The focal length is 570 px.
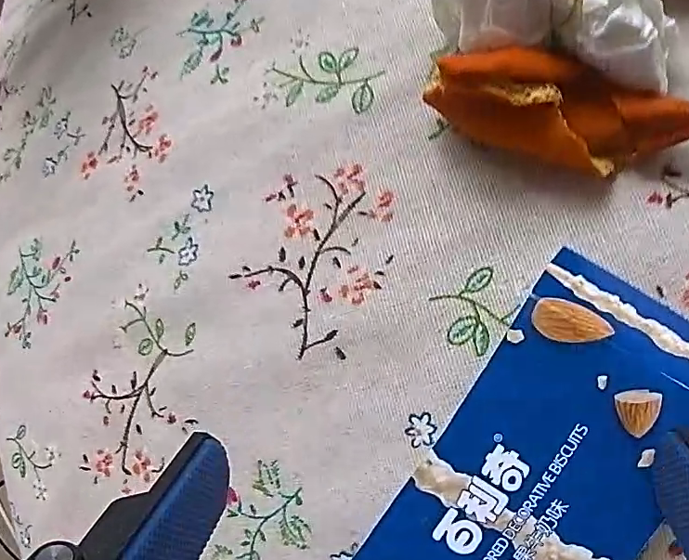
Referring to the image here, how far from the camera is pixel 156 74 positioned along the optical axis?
0.691ft

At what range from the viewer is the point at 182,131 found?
0.197 m

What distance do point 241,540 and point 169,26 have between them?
194 mm

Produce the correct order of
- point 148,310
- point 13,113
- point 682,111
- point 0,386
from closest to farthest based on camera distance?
point 682,111 < point 148,310 < point 0,386 < point 13,113

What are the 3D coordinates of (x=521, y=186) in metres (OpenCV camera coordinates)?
(0.046, -0.025, 0.143)

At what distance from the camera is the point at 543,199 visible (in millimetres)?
141

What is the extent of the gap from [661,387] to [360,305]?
0.267 feet

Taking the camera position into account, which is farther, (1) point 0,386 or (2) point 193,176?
(1) point 0,386

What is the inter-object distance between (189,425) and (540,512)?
0.113 meters

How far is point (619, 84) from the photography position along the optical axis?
122 mm

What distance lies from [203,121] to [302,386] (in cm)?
9.9

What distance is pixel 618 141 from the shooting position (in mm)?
127

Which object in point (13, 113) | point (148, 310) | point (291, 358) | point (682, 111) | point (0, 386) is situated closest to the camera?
point (682, 111)

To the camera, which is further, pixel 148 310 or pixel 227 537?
pixel 148 310

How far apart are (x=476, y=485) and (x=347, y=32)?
139mm

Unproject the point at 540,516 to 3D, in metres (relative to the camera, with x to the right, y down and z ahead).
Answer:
(0.041, 0.052, 0.111)

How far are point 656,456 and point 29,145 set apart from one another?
27.8 cm

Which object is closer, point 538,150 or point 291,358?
point 538,150

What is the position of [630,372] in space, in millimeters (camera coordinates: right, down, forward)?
(59, 20, 107)

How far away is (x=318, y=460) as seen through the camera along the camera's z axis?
0.156 m

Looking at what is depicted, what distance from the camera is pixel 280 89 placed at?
0.180 metres

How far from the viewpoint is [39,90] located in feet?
0.825

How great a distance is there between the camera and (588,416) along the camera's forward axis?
11.1cm
